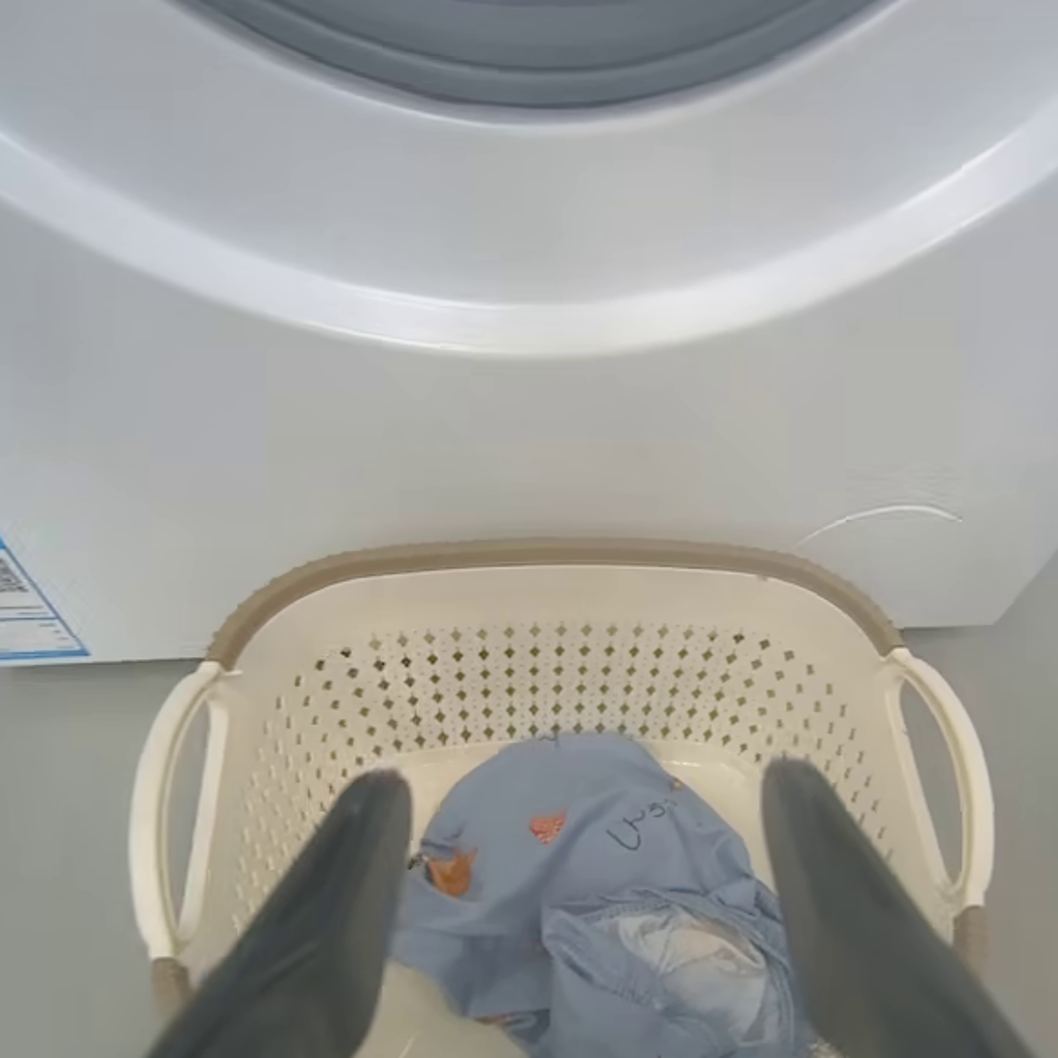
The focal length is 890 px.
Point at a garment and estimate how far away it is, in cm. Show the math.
Pixel: (586, 912)
Endpoints: (512, 1035), (730, 828)
Span in the image = √((730 − 512)² + (1035 − 828)²) = 301 px
Actual span ≈ 13.2 cm
Depth = focal length × actual span / span in the image = 890 × 13.2 / 301 = 39.0 cm
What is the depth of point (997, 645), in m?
0.536
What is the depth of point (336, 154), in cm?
26.3
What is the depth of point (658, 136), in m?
0.271
